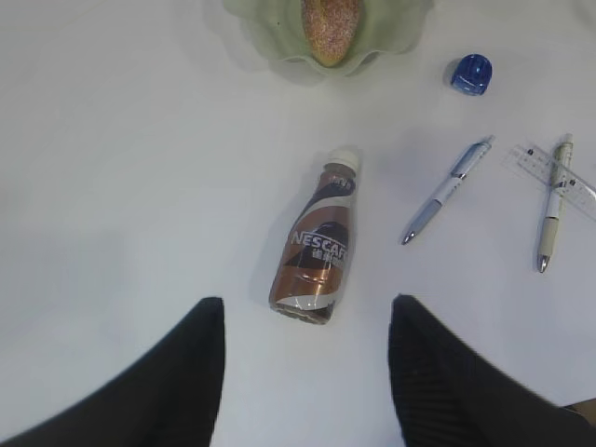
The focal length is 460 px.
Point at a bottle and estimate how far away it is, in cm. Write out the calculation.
Position in the image: (307, 284)
Opposite edges: (293, 224), (351, 243)
Size in pixels = √((351 - 293)² + (243 - 224)²) = 61 px
Actual size ≈ 5.5 cm
Distance from the camera = focal length · actual size / size in pixels = 460 · 5.5 / 61 = 41.5 cm
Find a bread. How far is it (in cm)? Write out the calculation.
Position in the image: (330, 20)
Opposite edges: (305, 33), (355, 33)
Size in pixels = 355 - 305 = 50 px
Actual size ≈ 5.1 cm
Distance from the camera = focal length · actual size / size in pixels = 460 · 5.1 / 50 = 46.9 cm
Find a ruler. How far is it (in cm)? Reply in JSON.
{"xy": [531, 158], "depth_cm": 47.0}
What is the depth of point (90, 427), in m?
0.065
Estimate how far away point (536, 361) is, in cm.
41.9
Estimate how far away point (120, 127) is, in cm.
49.4
